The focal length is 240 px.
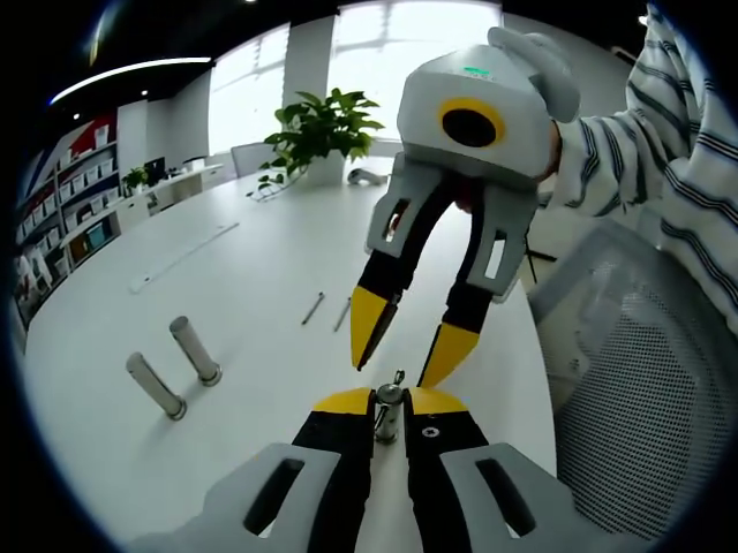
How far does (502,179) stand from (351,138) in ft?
2.507

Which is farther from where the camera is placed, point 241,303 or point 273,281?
point 273,281

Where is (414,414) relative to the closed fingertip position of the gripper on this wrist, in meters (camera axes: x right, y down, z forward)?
(0.008, -0.008, -0.032)

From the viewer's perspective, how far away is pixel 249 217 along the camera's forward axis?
50.7cm

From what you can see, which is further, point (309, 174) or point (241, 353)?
point (309, 174)

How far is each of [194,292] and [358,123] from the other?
2.286 feet

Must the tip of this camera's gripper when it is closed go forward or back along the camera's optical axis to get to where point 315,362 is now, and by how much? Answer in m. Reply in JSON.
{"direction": "forward", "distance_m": 0.085}

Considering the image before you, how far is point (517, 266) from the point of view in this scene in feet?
0.375

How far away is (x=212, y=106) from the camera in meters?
2.377

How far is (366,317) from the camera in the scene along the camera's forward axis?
0.442ft

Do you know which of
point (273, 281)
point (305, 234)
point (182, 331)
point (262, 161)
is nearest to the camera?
point (182, 331)

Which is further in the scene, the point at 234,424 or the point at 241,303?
the point at 241,303

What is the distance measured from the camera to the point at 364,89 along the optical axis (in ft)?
6.309

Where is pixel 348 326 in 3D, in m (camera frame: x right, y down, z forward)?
(-0.036, 0.044, 0.240)

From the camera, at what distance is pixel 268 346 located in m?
0.208

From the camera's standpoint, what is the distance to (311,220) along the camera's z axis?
1.587ft

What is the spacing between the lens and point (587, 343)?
0.206 m

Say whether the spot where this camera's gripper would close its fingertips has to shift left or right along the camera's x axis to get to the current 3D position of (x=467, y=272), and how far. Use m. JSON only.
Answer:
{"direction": "right", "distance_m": 0.039}

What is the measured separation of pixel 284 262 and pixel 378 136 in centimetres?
234.6

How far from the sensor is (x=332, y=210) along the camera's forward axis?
21.49 inches

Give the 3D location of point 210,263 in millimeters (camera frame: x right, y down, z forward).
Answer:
(-287, -32, 326)

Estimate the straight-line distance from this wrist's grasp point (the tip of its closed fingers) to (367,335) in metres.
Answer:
0.037

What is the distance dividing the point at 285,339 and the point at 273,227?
31.6cm

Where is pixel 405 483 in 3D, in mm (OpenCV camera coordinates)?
(13, 130, 119)

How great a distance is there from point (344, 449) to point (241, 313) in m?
0.233

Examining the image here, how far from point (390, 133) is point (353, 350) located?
251.1cm

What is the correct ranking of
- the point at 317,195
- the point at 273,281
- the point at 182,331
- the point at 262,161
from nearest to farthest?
the point at 182,331 < the point at 273,281 < the point at 317,195 < the point at 262,161
